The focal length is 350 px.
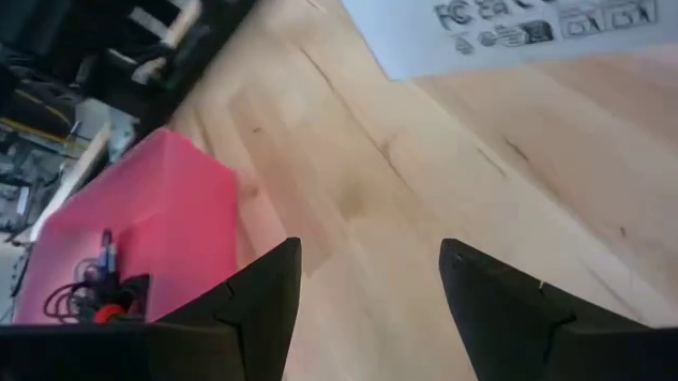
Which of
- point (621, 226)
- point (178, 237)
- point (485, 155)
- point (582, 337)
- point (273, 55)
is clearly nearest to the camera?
point (582, 337)

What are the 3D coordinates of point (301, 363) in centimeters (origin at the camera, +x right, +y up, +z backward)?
(-2.2, -10.3, -20.5)

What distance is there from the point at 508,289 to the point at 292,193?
19.7 cm

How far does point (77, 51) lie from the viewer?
13.49 inches

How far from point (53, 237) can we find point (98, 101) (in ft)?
0.517

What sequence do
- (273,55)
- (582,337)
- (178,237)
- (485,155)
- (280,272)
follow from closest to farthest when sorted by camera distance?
(582,337) < (280,272) < (485,155) < (178,237) < (273,55)

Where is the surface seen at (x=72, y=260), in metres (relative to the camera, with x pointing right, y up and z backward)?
(-0.298, -0.078, -0.384)

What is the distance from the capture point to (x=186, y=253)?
0.234m

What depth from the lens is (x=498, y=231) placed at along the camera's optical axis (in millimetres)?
162

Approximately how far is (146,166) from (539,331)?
317 millimetres

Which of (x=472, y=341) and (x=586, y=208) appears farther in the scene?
(x=586, y=208)

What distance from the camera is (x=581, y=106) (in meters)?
0.157

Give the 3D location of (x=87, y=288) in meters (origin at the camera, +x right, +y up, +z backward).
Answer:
(-0.245, -0.095, -0.334)

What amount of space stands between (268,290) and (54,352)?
4.0 cm

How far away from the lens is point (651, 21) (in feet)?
0.492

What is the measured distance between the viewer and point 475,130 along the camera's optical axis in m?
0.184

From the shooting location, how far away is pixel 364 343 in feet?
0.607

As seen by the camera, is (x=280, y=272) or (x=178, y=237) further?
(x=178, y=237)

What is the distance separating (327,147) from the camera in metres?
0.247

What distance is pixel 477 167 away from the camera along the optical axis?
177mm

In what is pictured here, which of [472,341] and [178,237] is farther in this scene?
[178,237]

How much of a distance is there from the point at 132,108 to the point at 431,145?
358 mm

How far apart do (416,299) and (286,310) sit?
107mm
